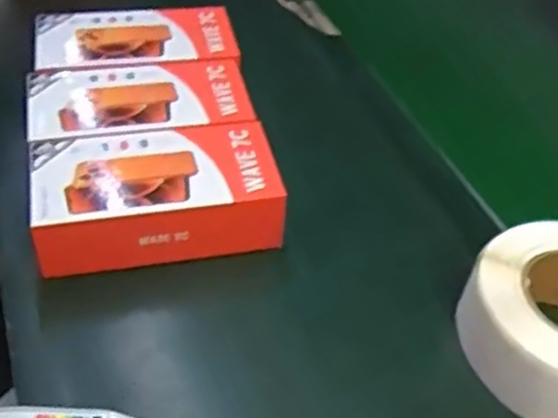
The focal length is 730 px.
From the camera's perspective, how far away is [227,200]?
530mm

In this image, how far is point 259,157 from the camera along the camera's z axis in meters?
0.568

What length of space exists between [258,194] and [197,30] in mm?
232

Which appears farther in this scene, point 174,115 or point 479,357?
point 174,115

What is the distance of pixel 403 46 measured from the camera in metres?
1.559

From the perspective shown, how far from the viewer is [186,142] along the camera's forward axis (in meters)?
0.567

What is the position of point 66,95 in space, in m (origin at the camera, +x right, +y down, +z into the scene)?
(-0.176, -0.094, 0.600)

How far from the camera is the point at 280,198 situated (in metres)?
0.538

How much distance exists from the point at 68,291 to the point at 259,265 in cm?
14.6

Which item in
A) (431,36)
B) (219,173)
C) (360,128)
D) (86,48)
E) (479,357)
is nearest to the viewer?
(479,357)

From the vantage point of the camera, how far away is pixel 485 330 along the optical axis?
485 millimetres

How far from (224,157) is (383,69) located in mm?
1067

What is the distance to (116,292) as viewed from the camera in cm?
55.5

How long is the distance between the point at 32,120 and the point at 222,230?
0.177 metres

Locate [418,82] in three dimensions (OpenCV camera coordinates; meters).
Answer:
(0.306, -0.278, 1.604)

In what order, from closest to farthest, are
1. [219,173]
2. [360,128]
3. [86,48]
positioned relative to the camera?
[219,173] < [86,48] < [360,128]

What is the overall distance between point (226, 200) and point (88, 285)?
12.5 centimetres

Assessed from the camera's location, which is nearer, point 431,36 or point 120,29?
point 120,29

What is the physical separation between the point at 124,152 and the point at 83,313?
127 mm

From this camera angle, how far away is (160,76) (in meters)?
0.633

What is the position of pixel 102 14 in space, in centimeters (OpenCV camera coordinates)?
(-17.0, -18.7, 69.8)

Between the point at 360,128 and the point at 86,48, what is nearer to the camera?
the point at 86,48

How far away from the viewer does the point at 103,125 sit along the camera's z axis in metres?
0.582
